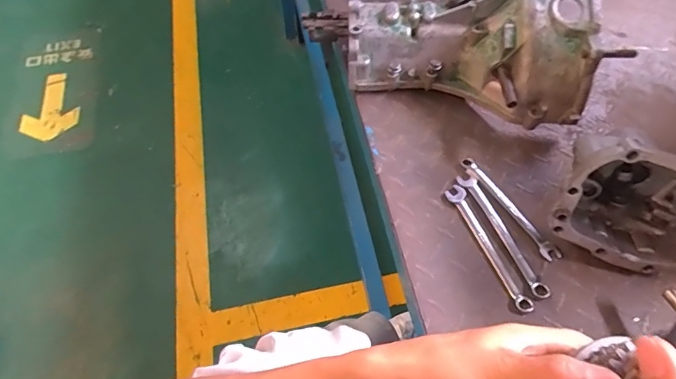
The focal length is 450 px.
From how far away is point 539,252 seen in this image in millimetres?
509

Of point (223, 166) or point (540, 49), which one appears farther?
point (223, 166)

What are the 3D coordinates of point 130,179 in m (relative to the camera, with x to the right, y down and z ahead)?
(-0.642, -0.033, 1.404)

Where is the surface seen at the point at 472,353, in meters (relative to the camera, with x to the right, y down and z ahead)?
(0.081, 0.099, 0.272)

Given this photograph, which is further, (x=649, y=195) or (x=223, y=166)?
(x=223, y=166)

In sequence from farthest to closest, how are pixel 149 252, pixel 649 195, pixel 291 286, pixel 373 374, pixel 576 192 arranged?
pixel 149 252 → pixel 291 286 → pixel 649 195 → pixel 576 192 → pixel 373 374

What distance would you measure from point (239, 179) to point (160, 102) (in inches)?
18.58

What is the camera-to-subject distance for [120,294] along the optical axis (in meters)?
1.26

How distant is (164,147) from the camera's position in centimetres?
147.5

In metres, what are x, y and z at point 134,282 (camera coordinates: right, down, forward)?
(-0.573, 0.261, 1.285)

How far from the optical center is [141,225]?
1.38 meters

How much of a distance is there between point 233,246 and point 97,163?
0.55 metres

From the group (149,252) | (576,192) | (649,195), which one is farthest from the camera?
(149,252)

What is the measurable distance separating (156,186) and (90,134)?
30.1cm

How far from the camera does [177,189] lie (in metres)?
1.38

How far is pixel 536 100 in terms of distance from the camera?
56.2cm

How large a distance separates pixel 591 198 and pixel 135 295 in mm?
1164

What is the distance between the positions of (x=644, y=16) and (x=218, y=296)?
3.540 feet

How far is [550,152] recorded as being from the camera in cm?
58.8

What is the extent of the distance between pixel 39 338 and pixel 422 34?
1219 millimetres

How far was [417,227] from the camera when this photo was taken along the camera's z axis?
20.58 inches

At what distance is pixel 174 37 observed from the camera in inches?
81.54

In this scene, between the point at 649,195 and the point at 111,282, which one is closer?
the point at 649,195
